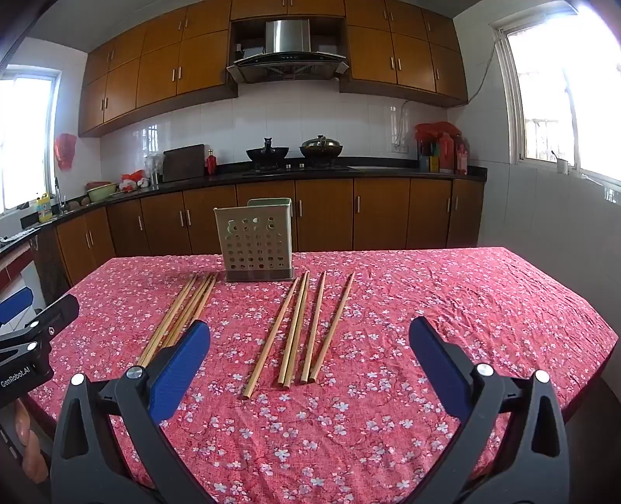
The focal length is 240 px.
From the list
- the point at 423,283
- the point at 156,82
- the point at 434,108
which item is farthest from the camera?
the point at 434,108

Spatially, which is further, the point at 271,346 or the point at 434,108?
the point at 434,108

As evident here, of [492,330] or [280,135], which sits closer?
[492,330]

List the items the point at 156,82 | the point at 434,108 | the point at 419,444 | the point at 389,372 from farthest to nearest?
1. the point at 434,108
2. the point at 156,82
3. the point at 389,372
4. the point at 419,444

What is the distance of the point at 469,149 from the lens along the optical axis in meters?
1.623

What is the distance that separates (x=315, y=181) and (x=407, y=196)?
635 mm

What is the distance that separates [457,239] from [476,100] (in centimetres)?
123.7

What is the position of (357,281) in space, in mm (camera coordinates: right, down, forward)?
(85, 52, 424)

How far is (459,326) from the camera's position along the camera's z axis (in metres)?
0.279

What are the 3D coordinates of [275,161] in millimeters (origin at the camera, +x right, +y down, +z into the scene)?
(-239, -632, 1579)

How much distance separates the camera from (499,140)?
4.088 feet

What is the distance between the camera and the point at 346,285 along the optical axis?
0.411m

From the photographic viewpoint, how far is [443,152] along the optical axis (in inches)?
63.43

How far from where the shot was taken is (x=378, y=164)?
6.393ft

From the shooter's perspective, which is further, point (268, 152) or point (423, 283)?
point (268, 152)

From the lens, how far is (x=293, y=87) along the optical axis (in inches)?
65.67

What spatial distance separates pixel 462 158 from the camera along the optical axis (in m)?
1.504

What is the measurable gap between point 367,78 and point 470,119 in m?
0.990

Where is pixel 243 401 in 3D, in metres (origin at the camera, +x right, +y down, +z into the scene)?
(-0.065, 0.147, 0.196)

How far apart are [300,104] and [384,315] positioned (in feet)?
6.362

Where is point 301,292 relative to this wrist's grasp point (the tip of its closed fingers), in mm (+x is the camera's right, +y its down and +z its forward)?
(-14, 29, 252)

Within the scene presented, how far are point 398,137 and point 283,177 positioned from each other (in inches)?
47.44

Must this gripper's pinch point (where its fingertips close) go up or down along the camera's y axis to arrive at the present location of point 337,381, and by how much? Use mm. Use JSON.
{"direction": "down", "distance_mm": 98}

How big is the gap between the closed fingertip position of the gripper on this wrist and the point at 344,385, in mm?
137

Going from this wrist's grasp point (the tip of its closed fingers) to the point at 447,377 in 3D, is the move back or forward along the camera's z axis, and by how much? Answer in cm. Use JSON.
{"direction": "back", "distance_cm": 6.2}

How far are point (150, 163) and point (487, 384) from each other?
2.319 metres

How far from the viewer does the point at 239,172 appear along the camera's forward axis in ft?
5.649
